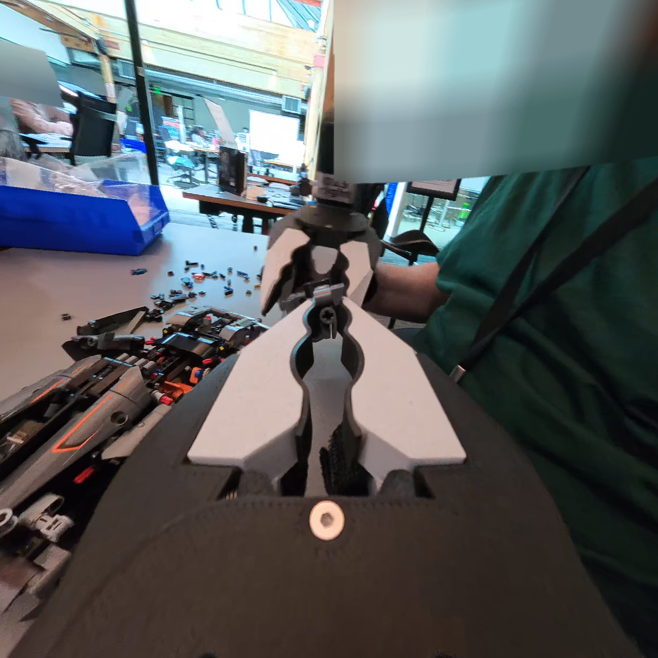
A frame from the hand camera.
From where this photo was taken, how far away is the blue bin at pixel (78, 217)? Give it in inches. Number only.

18.6

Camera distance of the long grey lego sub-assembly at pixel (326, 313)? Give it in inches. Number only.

5.1

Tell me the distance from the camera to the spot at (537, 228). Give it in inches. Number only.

9.4

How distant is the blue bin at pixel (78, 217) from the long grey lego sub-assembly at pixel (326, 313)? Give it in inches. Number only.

22.7

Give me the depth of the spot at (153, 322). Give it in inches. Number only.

14.1

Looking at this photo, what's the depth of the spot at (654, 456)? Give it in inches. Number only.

6.5

